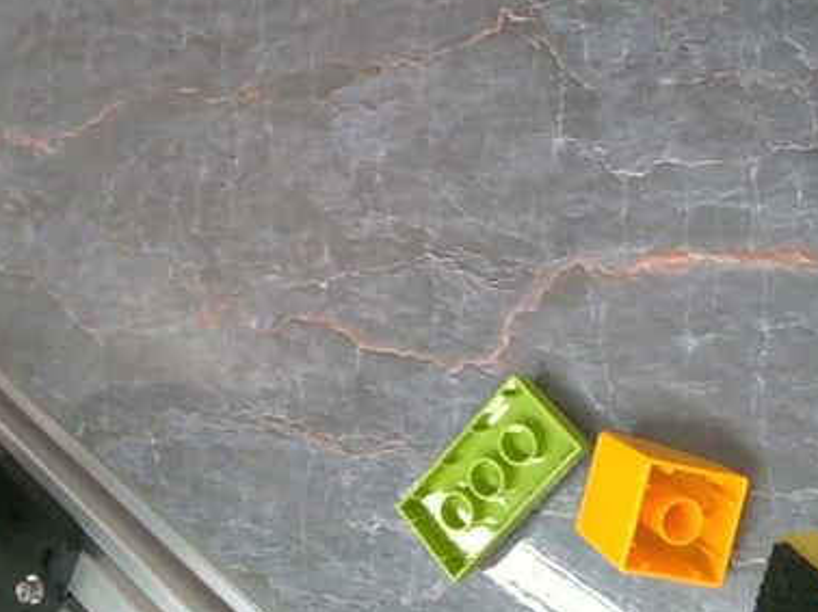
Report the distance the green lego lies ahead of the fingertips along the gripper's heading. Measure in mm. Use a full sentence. Ignoring sideways offset, the green lego is ahead of the fingertips along the gripper's axis by 147 millimeters.
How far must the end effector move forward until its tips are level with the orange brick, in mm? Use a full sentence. The approach-axis offset between the TCP and the orange brick is 108 millimeters.
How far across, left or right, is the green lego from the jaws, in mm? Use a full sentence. To line the gripper up with the green lego, it needs to move 48 millimeters right.
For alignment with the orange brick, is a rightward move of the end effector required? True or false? true
